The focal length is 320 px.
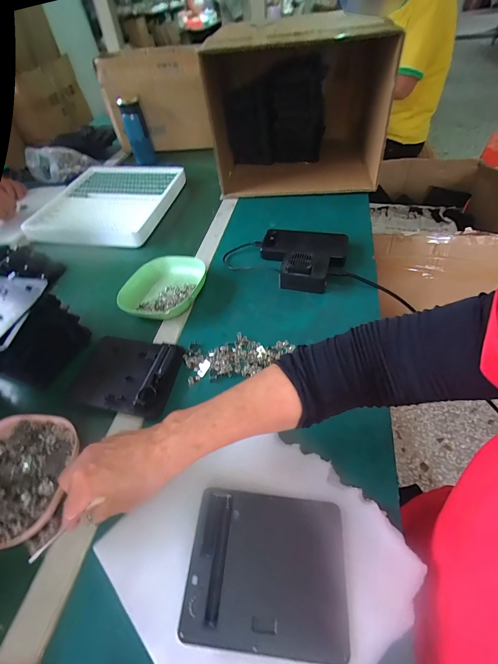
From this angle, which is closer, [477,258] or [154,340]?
[154,340]

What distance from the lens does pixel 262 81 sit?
66.9 cm

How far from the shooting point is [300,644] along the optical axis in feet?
0.810

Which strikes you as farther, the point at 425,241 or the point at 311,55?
the point at 425,241

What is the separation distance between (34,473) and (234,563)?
0.244m

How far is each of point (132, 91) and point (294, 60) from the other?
0.497m

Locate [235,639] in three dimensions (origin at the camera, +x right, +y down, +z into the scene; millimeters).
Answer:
(-11, 241, 247)

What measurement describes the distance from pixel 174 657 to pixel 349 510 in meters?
0.186

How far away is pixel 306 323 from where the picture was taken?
1.641ft

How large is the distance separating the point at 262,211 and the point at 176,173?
11.48 inches

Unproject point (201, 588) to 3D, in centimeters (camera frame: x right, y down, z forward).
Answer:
(-4.0, 21.7, 26.7)

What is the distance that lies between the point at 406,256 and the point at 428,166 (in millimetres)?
494

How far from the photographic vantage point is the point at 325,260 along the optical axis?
0.535 metres

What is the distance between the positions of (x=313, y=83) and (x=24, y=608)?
97.6 cm

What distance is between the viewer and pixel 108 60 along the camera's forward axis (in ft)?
2.693

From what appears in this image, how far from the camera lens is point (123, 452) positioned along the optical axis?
283 mm

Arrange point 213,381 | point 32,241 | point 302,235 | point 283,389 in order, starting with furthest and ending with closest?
point 32,241 > point 302,235 > point 213,381 > point 283,389

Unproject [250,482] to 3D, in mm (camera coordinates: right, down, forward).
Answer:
(1, 154, 322)

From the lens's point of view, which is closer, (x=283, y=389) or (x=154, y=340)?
(x=283, y=389)

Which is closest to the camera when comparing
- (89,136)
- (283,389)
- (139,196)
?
(283,389)

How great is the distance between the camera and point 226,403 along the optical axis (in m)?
0.296

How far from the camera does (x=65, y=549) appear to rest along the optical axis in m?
0.316

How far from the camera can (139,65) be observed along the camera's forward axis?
2.704 ft
